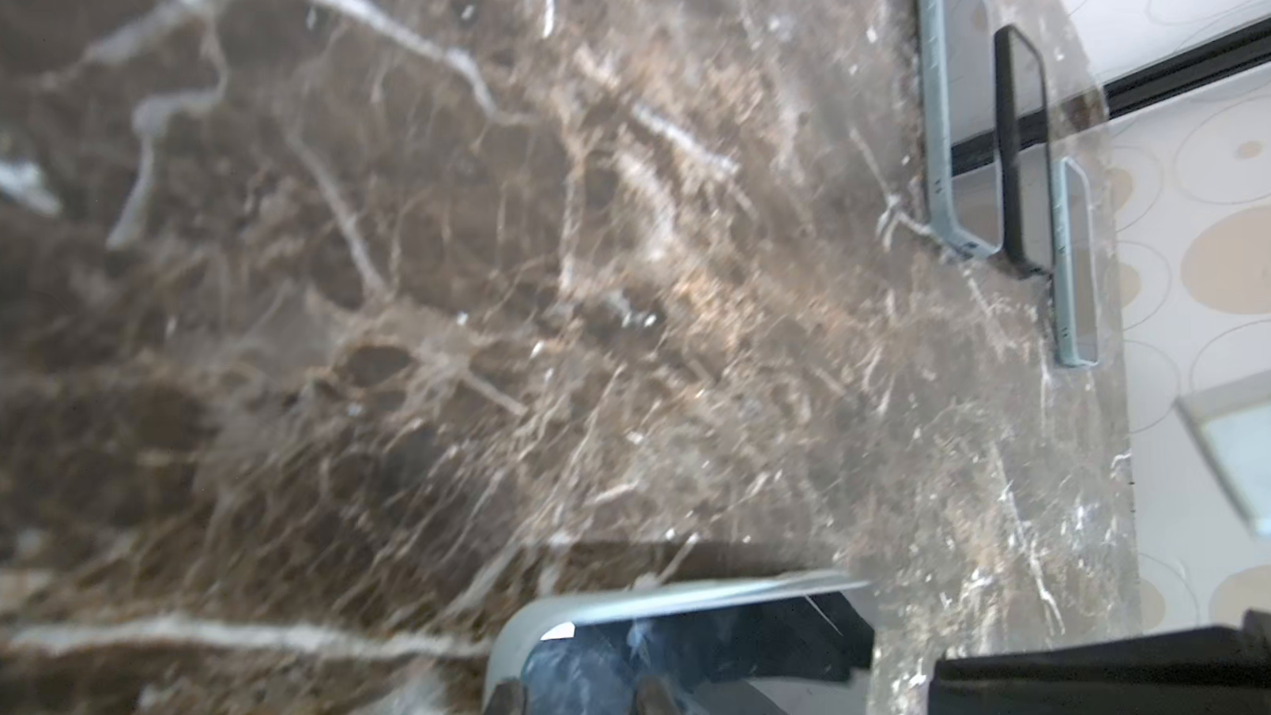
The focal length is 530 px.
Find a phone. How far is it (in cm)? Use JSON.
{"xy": [1019, 65], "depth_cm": 35.6}
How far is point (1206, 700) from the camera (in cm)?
13.6
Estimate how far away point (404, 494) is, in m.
0.11
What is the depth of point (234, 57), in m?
0.10
